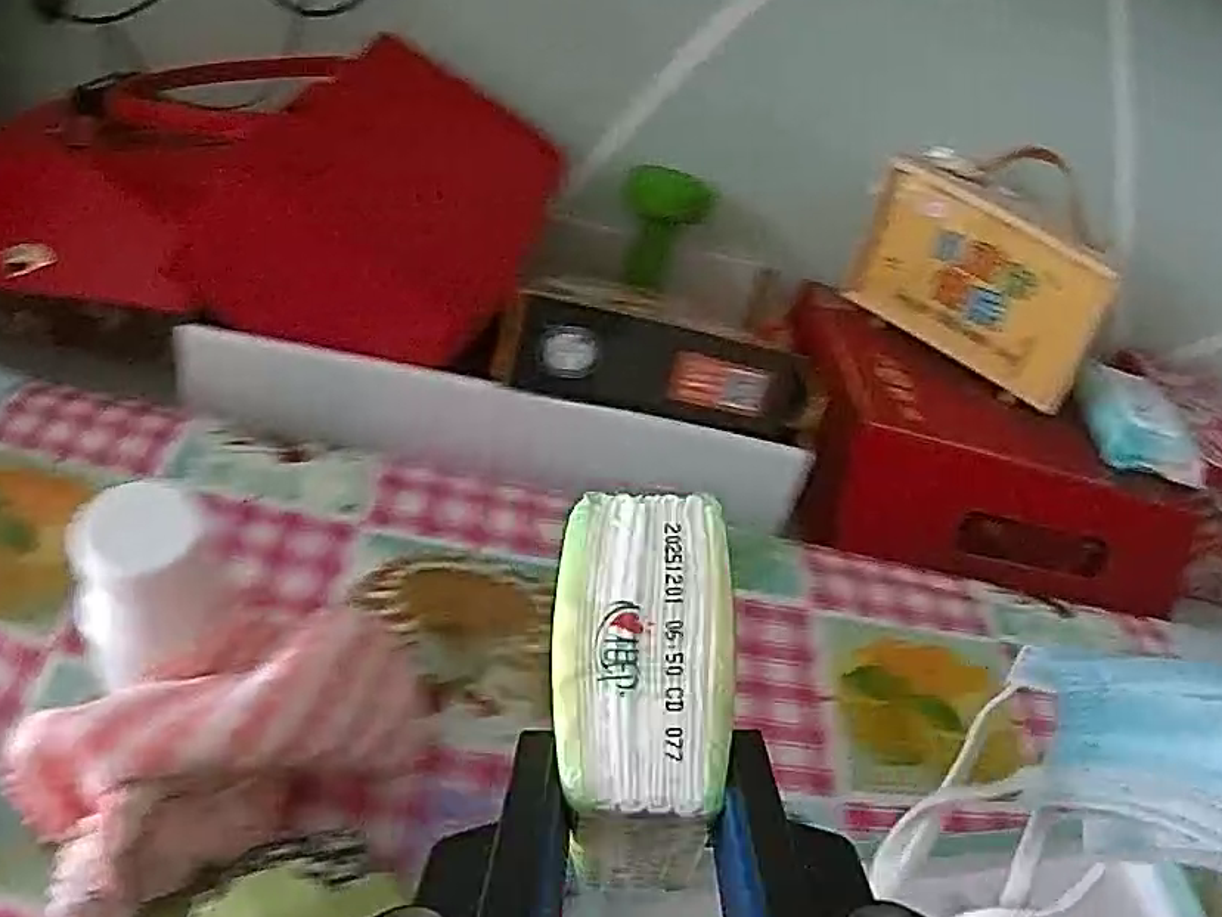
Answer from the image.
is there a soft green tissue pack here
True or false?
true
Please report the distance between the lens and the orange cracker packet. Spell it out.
not found
